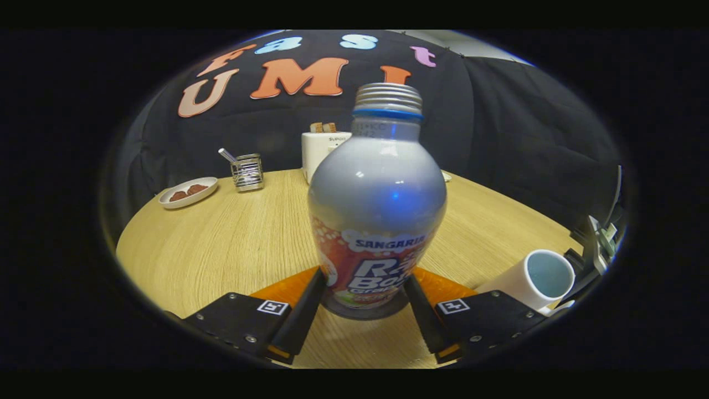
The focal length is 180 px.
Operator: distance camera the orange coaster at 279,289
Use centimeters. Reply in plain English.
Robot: Looking through the camera, the orange coaster at 279,289 is about 8.1 cm away.
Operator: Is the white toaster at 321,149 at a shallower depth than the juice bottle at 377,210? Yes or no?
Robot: No
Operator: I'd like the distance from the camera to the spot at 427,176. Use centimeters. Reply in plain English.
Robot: The distance between the lens and the spot at 427,176 is 6.1 cm.
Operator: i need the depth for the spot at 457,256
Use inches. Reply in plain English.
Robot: From the lens, the spot at 457,256 is about 6.8 in away.
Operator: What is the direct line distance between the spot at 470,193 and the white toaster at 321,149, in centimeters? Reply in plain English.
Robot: A string stretched from the spot at 470,193 to the white toaster at 321,149 would measure 37.7 cm.
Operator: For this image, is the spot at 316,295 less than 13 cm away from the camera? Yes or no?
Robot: Yes
